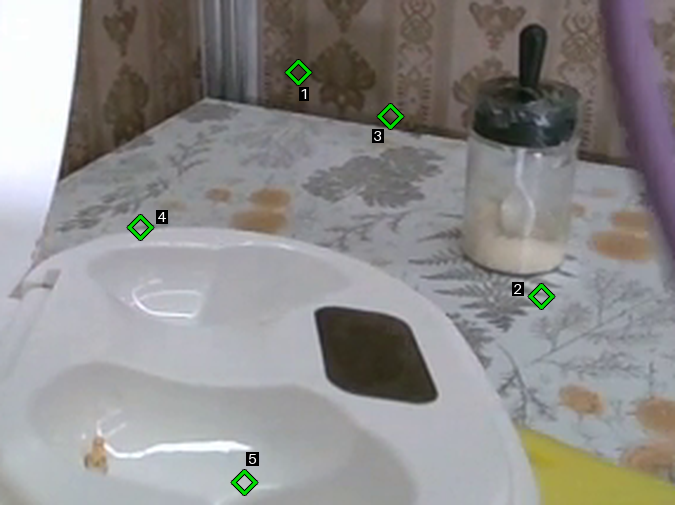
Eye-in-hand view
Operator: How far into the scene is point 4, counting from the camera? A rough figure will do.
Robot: about 630 mm
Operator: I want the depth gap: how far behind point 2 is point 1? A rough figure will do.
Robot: about 317 mm
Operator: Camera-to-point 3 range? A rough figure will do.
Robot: about 867 mm
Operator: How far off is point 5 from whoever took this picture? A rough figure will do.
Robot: about 61 mm
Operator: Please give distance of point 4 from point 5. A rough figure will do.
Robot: about 584 mm
